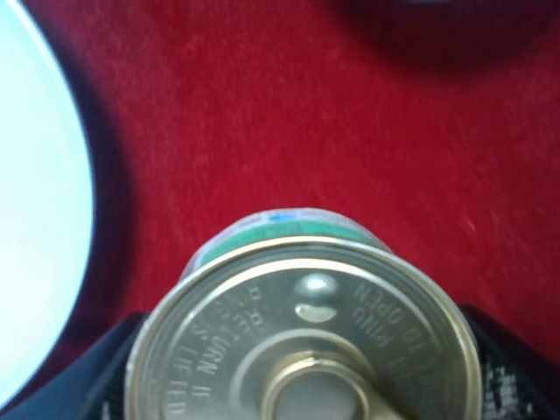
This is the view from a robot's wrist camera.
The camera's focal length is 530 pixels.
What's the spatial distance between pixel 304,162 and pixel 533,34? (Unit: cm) About 10.4 centimetres.
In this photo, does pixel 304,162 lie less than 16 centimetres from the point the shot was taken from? Nope.
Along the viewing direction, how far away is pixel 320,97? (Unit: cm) About 21.0 centimetres.
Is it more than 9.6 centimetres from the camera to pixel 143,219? Yep.
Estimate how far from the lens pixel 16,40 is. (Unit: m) About 0.185 metres.
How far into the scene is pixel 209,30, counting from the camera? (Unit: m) About 0.202 metres.
